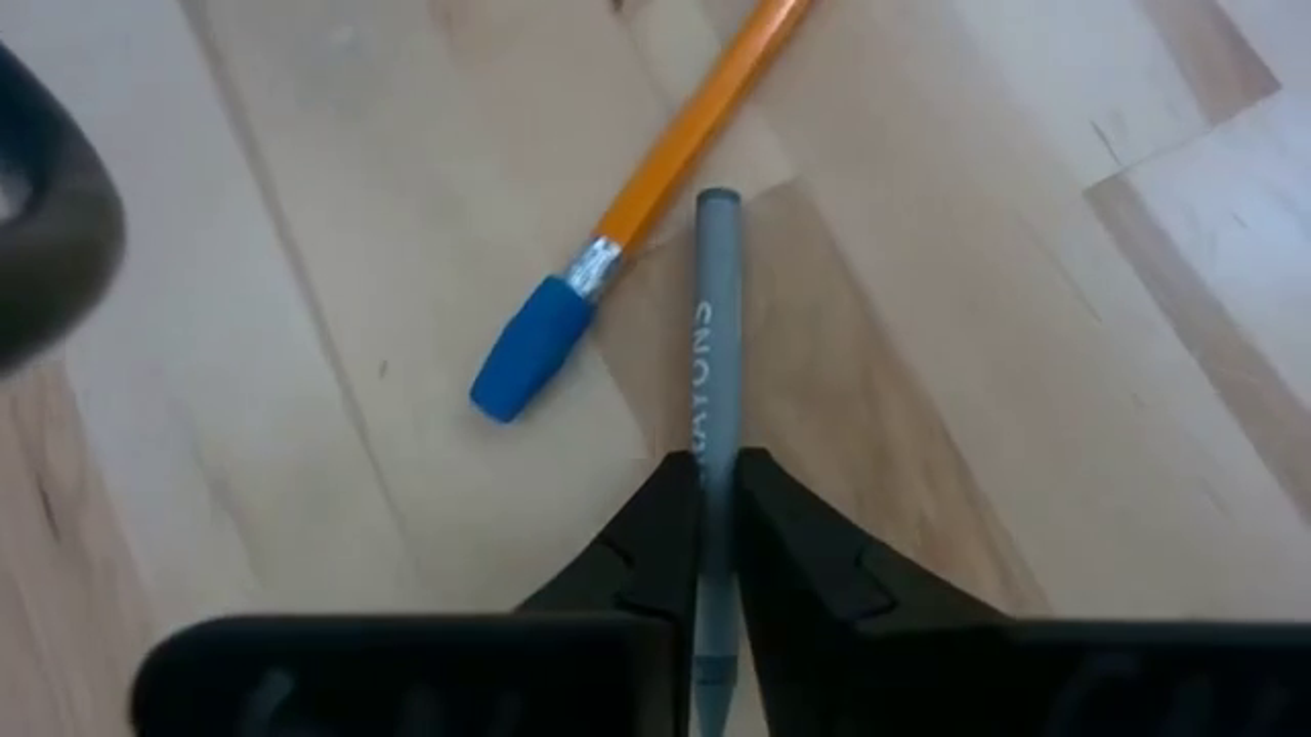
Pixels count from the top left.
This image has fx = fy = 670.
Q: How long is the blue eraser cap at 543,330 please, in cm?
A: 1.9
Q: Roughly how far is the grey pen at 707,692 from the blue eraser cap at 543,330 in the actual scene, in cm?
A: 4.9
